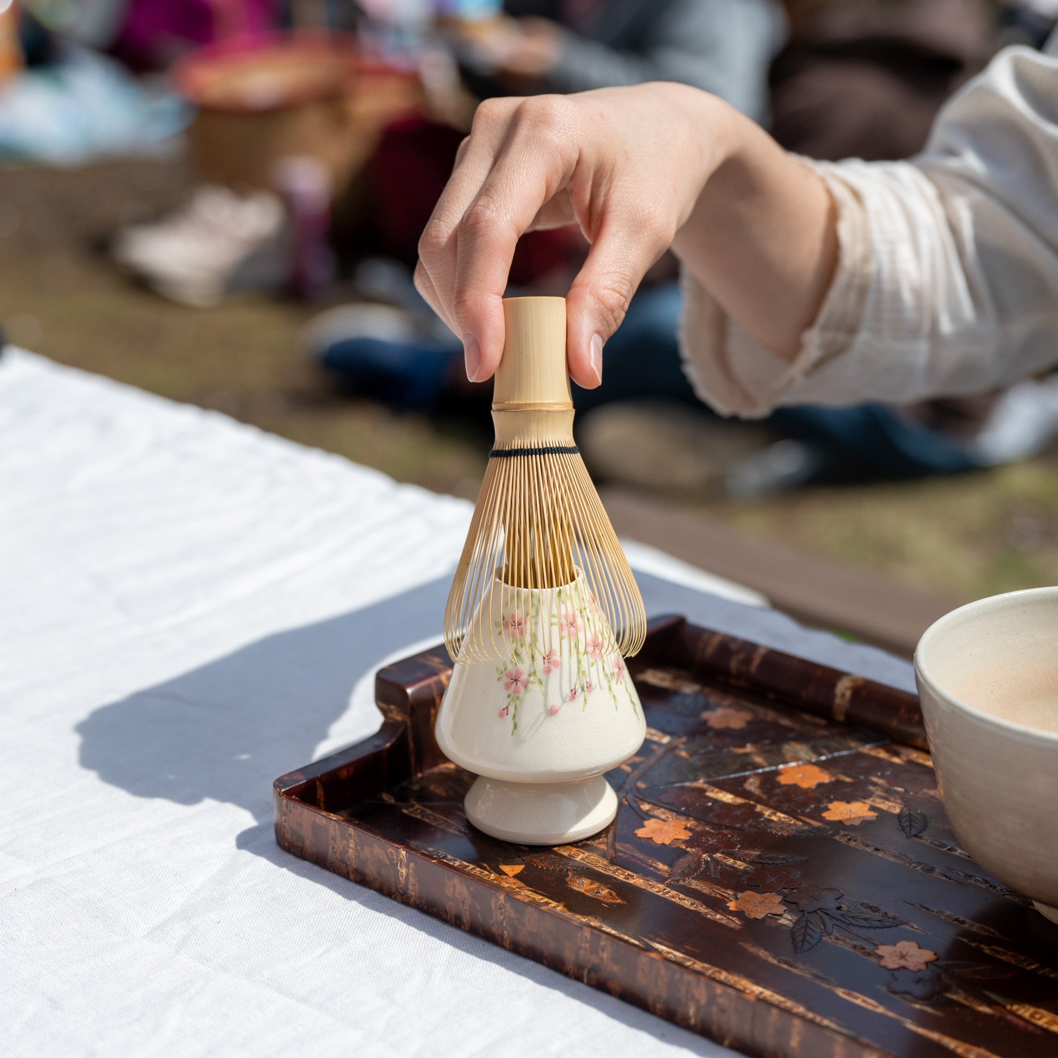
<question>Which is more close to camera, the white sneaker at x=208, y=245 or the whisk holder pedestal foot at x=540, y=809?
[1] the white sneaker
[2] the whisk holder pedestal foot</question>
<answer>2</answer>
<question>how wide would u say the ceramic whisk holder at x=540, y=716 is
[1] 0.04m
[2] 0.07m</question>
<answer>2</answer>
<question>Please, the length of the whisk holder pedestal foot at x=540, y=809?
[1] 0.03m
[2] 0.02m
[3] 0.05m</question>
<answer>3</answer>
